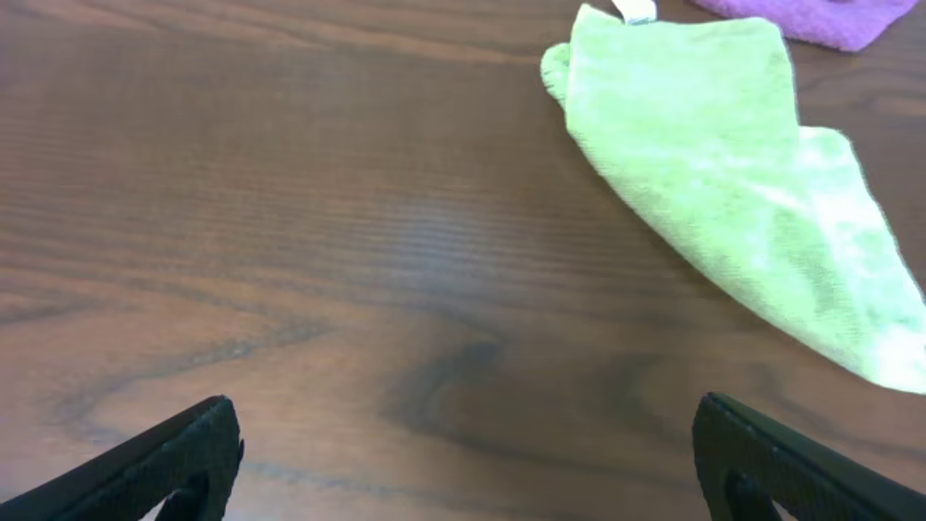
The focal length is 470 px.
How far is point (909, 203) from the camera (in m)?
0.28
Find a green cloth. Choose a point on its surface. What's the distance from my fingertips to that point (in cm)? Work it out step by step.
Where the fingertips would meet: at (457, 431), depth: about 9.5 cm
Green cloth: at (741, 181), depth: about 25.2 cm
Ahead = object depth - fingertip depth = 25.2 - 9.5 = 15.7 cm
Right of the fingertips: about 15.3 cm
Down from the fingertips: about -7.6 cm
Distance = sqrt(ahead^2 + right^2 + down^2) = sqrt(15.7^2 + 15.3^2 + (-7.6)^2) = 23.2 cm
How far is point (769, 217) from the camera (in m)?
0.24
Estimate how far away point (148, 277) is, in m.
0.22
